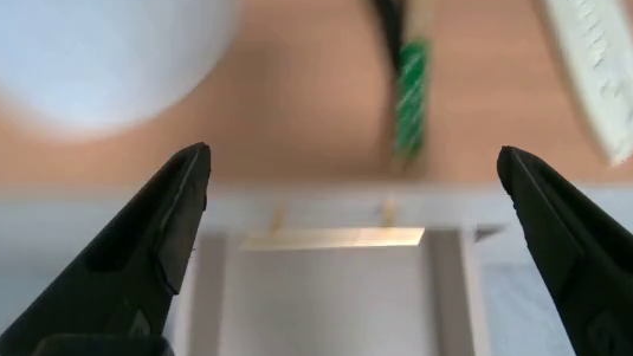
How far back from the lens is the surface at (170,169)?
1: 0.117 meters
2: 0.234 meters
1
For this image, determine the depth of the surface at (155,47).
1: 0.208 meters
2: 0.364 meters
1
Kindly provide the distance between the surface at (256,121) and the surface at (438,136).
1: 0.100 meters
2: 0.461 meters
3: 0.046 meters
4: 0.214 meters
1
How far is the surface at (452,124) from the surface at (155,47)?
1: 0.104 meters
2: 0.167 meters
2
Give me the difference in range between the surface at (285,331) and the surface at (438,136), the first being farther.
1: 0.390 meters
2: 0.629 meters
1
